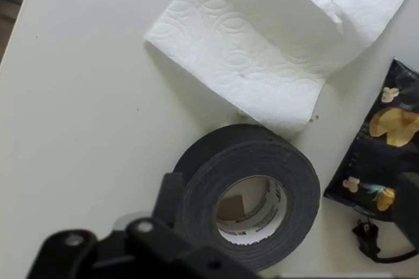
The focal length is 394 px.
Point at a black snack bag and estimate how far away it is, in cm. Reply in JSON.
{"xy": [396, 142], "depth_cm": 43.1}
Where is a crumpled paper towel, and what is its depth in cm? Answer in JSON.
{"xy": [265, 40], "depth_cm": 39.8}
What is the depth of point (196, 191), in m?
0.364
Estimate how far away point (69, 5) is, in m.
0.347
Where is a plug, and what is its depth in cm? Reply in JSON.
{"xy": [368, 235], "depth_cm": 50.3}
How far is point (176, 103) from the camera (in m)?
0.396
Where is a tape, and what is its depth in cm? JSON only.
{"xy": [251, 160], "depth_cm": 37.1}
